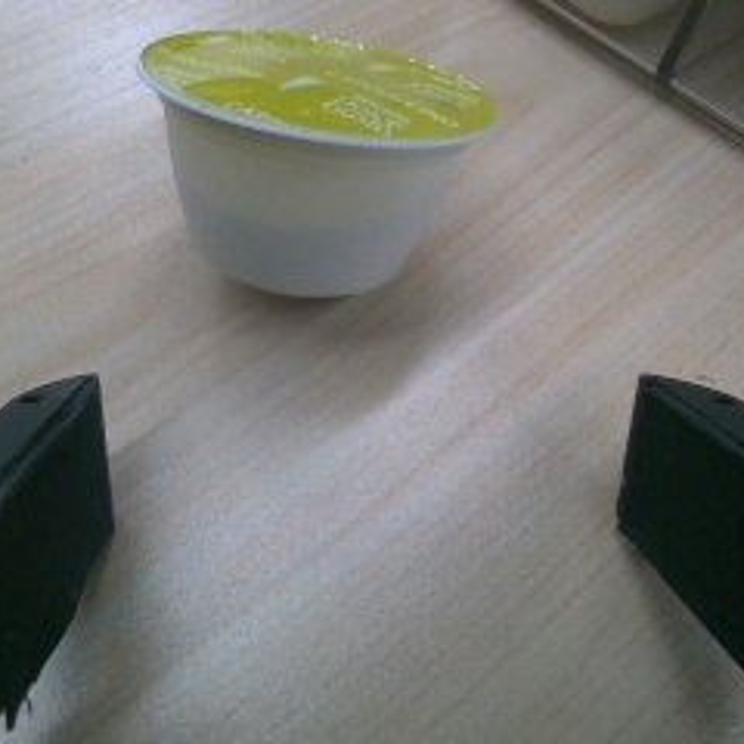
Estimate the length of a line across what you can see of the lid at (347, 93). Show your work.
Real size: about 5.1 cm
Edges: (144, 58), (495, 120)
Apparent size = sqrt((495 - 144)^2 + (120 - 58)^2) = 356 px
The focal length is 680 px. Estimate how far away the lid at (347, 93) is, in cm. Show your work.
Distance from the camera = focal length * real size / apparent size = 680 * 5.1 / 356 = 9.7 cm
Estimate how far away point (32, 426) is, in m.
0.076
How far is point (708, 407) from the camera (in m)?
0.079
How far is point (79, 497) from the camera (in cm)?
8.2
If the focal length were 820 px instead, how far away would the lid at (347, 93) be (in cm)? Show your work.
Distance from the camera = focal length * real size / apparent size = 820 * 5.1 / 356 = 11.7 cm
